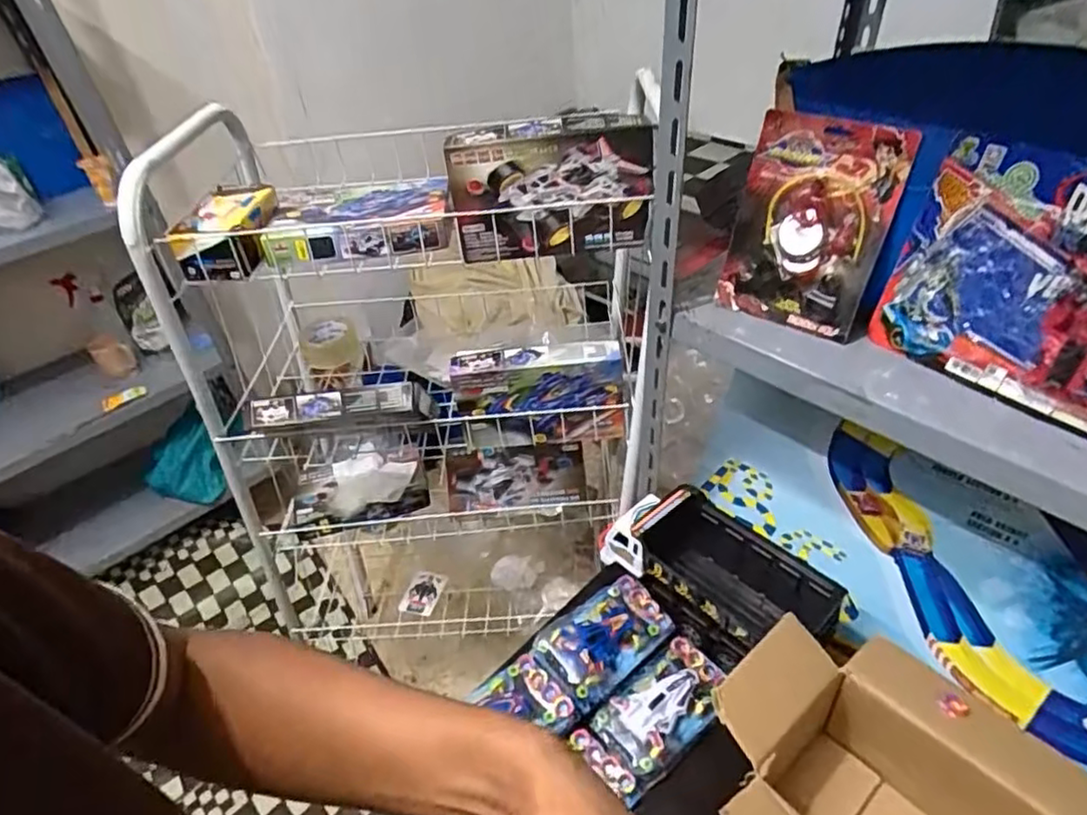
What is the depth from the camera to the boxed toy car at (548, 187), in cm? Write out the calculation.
Edge pixels: (447, 186), (653, 186)
Actual size across the line of sight: about 24.3 cm
Size in the image = 653 - 447 = 206 px
Focal length: about 660 px
Depth = focal length * actual size / size in the image = 660 * 24.3 / 206 = 77.9 cm
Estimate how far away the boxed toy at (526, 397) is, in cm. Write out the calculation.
Edge pixels: (453, 393), (625, 384)
Actual size across the line of sight: about 24.4 cm
Size in the image = sqrt((625 - 453)^2 + (393 - 384)^2) = 172 px
Depth = focal length * actual size / size in the image = 660 * 24.4 / 172 = 93.6 cm
